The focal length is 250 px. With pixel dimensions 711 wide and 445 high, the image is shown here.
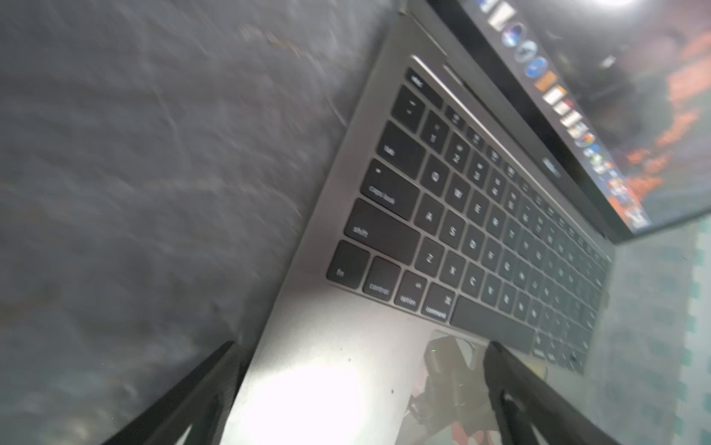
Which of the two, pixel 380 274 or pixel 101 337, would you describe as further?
pixel 380 274

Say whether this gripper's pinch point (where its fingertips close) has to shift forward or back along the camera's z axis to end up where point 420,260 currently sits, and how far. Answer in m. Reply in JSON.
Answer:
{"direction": "forward", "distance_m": 0.035}

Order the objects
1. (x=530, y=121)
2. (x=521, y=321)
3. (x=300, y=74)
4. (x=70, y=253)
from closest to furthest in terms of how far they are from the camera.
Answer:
(x=70, y=253), (x=300, y=74), (x=530, y=121), (x=521, y=321)

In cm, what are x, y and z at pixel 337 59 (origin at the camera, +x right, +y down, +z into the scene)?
(-0.9, -6.3, 10.7)

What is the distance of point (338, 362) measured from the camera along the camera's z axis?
0.111 m

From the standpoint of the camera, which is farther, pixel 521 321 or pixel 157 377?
pixel 521 321

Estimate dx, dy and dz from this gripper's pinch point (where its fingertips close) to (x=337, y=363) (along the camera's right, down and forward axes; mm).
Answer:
(-10, 11, 16)

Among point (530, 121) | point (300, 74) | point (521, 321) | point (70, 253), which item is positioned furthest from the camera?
point (521, 321)

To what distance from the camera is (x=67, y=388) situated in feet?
0.237

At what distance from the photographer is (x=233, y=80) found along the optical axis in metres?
0.089

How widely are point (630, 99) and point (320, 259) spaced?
0.179 m

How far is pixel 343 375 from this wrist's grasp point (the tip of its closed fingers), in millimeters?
25

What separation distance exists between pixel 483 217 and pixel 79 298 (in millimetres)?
179

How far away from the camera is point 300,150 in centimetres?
10.1

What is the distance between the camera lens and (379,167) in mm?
116

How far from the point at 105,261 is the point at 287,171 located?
6.2 cm

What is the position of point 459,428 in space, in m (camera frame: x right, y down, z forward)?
(0.062, 0.123, 0.154)

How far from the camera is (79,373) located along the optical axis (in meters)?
0.073

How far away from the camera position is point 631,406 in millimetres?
323

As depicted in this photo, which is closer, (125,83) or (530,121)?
(125,83)

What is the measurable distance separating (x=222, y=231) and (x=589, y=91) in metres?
0.191

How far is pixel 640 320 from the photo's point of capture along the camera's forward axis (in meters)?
0.323

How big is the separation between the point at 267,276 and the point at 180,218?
35 millimetres

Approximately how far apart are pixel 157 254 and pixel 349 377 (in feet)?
0.298

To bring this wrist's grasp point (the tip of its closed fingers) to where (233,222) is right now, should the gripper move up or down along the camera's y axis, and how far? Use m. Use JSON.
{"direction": "up", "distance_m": 0.048}

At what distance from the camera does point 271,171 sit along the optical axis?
0.097 m

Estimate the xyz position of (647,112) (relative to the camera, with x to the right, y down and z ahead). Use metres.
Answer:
(0.158, -0.053, 0.135)
